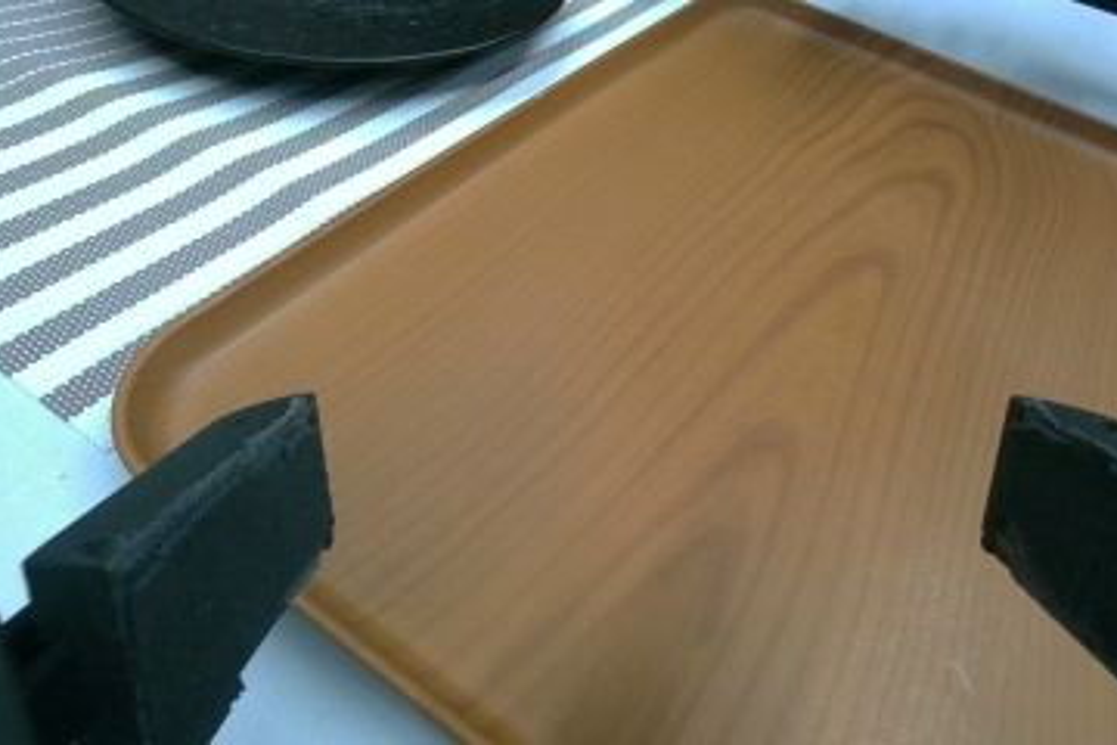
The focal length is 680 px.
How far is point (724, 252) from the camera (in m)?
0.236
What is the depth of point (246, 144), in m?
0.243
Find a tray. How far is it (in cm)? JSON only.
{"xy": [665, 336], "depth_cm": 20.8}
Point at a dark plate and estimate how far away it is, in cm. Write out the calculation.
Location: (296, 32)
Endpoints: (156, 32), (522, 32)
Span in the image = 522 - 156 = 366 px
Actual span ≈ 13.6 cm
Depth = focal length × actual span / span in the image = 680 × 13.6 / 366 = 25.3 cm
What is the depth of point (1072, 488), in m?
0.074
